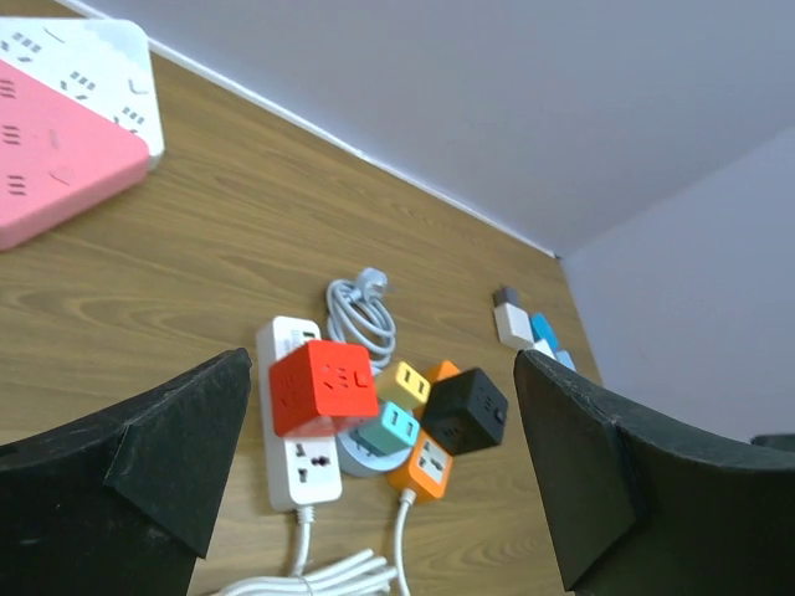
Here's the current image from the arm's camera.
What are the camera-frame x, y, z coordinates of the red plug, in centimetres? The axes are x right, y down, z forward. (-5.5, 6.6, 34.8)
